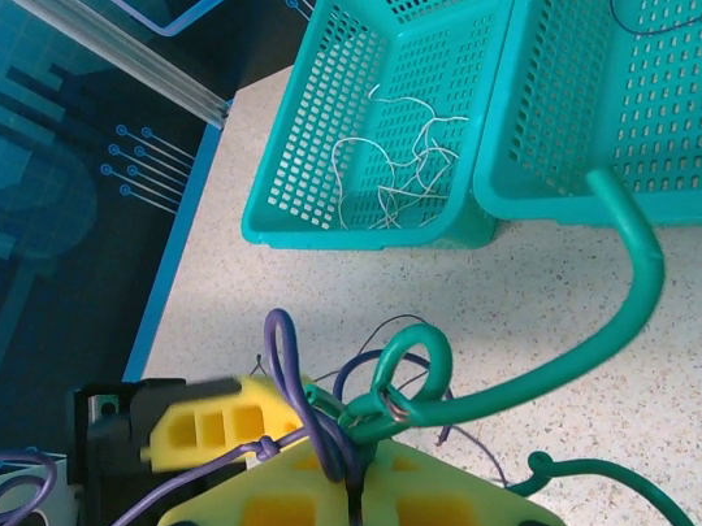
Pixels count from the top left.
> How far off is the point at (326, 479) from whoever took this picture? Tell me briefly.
Its depth is about 0.073 metres.
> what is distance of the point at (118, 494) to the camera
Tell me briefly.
0.173 metres, roughly.
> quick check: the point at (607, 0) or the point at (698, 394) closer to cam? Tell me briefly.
That would be the point at (698, 394).
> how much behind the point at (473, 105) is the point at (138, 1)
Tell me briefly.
It's 0.387 metres deeper.
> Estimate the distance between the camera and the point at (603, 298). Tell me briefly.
I'd estimate 0.358 metres.
